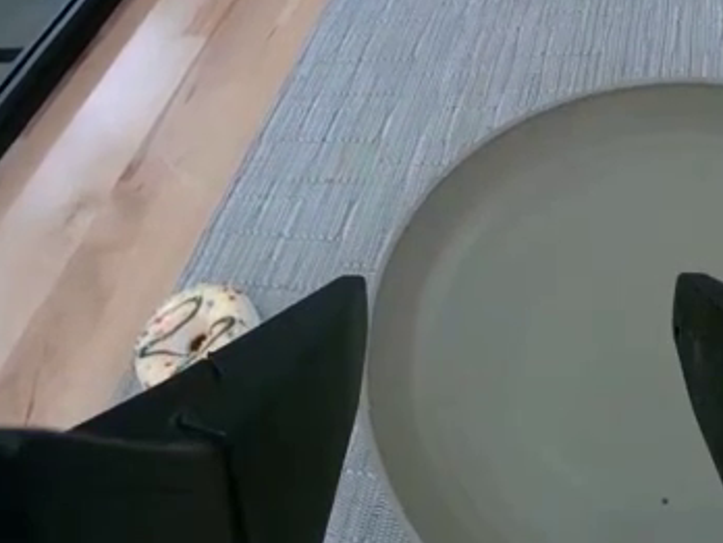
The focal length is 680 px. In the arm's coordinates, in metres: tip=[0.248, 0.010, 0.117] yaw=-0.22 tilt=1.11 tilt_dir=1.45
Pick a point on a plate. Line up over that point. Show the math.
Plate: pixel (655, 182)
Going straight down, the gripper lands at: (583, 527)
Error right in the image ≈ 0.042 m
Error up in the image ≈ 0.120 m
Image right, in the arm's axes = (cos(yaw), sin(yaw)) = (cos(-0.22), sin(-0.22)) = (0.976, -0.218)
Image up, in the arm's axes = (-sin(yaw), cos(yaw)) = (0.218, 0.976)
Move = error right × image right + error up × image up = 0.042 × (0.976, -0.218) + 0.120 × (0.218, 0.976) = (0.067, 0.108) m
New position = tip + move = (0.248, 0.010) + (0.067, 0.108) = (0.315, 0.118) m
Length of the move = √(0.067² + 0.108²) = 0.127 m
Already lined up (within 0.02 m)? 0.127 ≥ 0.02, so no
